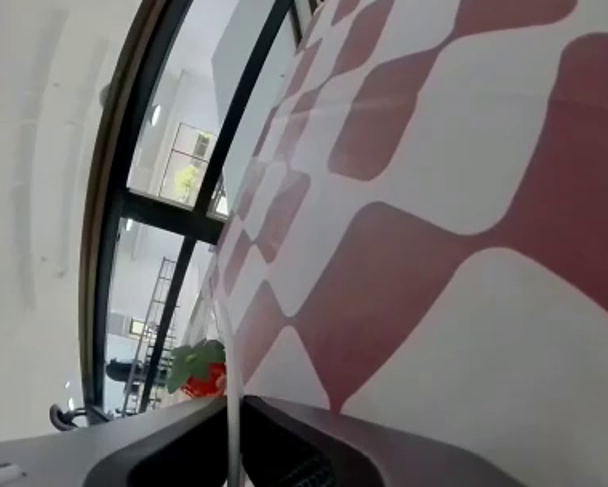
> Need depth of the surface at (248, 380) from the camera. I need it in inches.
The depth is 6.8 inches.
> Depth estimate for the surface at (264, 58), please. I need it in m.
Maybe 0.417 meters.
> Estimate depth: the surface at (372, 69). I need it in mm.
It's about 159 millimeters away.
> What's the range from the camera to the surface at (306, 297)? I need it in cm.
Roughly 14.9 centimeters from the viewpoint.
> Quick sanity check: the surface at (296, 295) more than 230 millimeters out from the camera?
no
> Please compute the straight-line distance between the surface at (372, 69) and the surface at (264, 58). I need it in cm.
Roughly 36.7 centimeters.
